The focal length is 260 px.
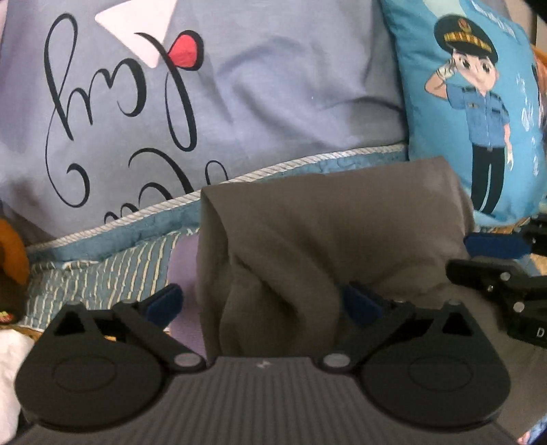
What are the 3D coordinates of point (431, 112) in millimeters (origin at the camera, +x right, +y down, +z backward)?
(187, -123, -215)

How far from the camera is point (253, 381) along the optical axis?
0.05 m

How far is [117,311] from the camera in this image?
0.272ft

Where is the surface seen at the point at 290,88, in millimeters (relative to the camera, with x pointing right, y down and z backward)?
(31, -152, -256)

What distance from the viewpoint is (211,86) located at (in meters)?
0.24

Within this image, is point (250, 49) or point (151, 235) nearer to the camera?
point (250, 49)

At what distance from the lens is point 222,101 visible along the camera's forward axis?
0.26 m

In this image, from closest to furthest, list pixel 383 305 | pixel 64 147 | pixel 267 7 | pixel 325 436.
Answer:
pixel 325 436, pixel 383 305, pixel 267 7, pixel 64 147

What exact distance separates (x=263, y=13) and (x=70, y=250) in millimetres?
396

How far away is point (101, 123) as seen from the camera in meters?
0.24

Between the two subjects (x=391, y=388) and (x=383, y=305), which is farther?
(x=383, y=305)

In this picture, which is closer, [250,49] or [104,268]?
[250,49]

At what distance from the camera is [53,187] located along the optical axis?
0.26 meters

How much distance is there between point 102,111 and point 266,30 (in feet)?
0.68

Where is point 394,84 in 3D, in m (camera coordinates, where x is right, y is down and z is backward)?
(0.171, -0.179, -0.261)

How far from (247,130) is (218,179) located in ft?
0.23

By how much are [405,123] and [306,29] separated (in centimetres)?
18.0

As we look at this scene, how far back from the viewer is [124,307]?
0.09 m

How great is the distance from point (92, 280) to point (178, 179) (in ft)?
0.56

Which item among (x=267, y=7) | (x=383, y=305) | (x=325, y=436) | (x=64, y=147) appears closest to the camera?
(x=325, y=436)

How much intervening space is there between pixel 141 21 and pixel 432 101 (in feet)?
1.09

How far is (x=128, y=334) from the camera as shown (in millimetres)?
74

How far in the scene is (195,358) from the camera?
0.06m
